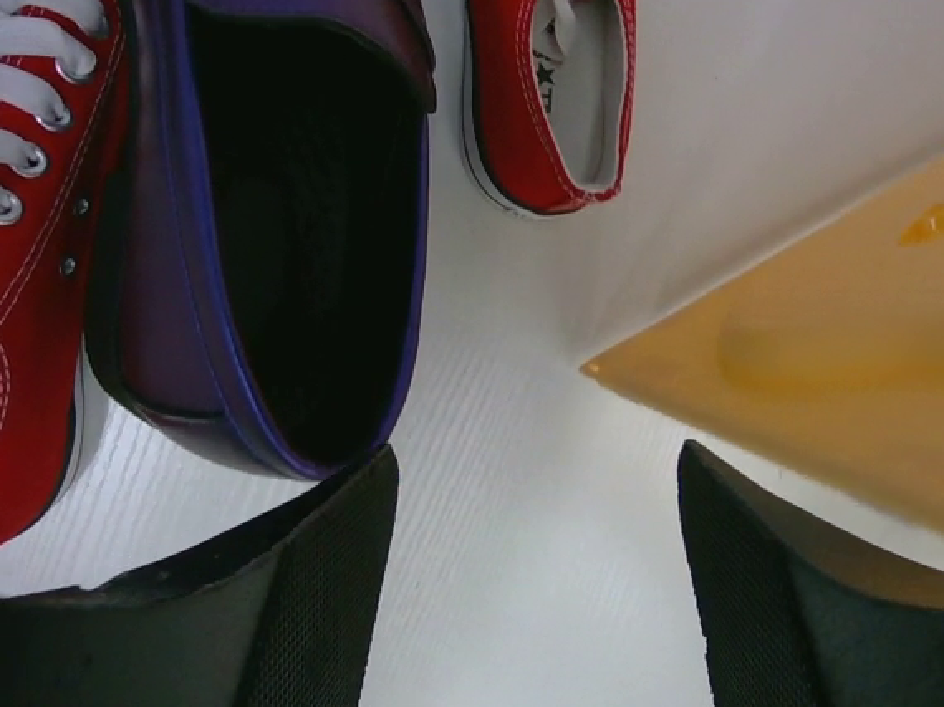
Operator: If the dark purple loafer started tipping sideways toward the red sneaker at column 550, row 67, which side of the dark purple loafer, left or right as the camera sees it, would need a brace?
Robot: right
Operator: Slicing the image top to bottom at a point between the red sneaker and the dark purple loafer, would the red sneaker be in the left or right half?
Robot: right
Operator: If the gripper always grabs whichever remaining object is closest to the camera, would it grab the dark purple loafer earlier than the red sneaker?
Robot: yes
